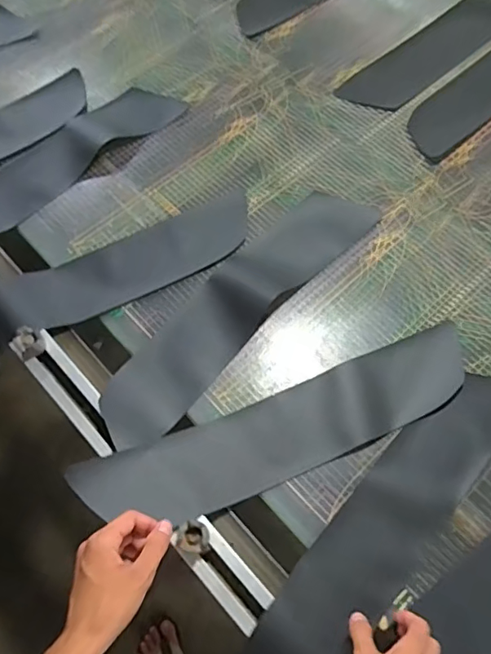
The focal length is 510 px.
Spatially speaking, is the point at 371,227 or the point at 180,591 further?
the point at 180,591

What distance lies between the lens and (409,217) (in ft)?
2.839

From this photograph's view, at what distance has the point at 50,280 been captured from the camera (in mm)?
809

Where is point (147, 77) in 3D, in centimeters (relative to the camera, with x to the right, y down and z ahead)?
(-19.1, -48.7, 101.8)

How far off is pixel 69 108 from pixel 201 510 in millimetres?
777

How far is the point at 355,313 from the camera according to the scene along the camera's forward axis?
784 millimetres

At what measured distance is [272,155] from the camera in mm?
931

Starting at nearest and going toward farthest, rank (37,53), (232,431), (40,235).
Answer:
(232,431), (40,235), (37,53)

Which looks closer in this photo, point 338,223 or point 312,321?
point 312,321

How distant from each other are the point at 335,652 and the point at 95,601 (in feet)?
0.956

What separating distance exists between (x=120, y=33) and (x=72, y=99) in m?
0.220

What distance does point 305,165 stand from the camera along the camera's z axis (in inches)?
36.10

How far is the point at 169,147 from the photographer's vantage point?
942 millimetres

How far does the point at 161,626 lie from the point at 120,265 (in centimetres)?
91.7

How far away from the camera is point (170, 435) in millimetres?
693

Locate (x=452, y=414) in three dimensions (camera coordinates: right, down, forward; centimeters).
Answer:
(28.6, 12.1, 70.4)

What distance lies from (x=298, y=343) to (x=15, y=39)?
0.909 metres

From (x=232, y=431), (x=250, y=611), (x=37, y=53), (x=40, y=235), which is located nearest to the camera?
(x=250, y=611)

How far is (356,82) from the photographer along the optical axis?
1017mm

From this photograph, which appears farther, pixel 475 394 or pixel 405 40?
pixel 405 40

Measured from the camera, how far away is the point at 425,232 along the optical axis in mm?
849

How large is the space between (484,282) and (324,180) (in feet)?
1.034

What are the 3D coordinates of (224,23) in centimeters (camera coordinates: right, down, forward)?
(-4.3, -63.9, 110.3)
